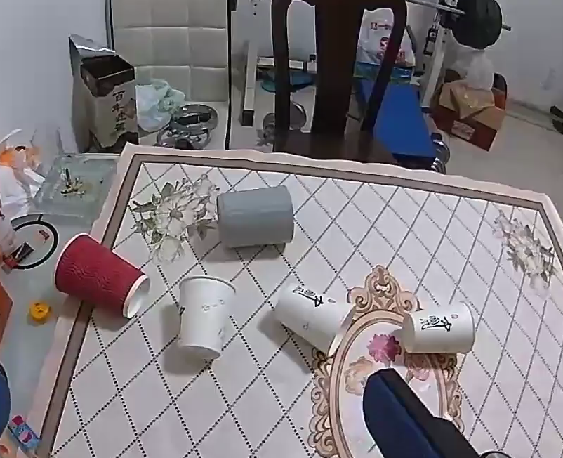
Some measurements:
How much greater is the camera distance to the surface at (302,109) than to the surface at (192,419)? Answer: about 170.1 centimeters
How much greater is the camera distance to the surface at (540,182) than to the surface at (498,282)? Answer: about 150.6 centimeters
How much greater is the camera distance to the surface at (149,5) than to the surface at (45,263)? Answer: about 66.2 centimeters
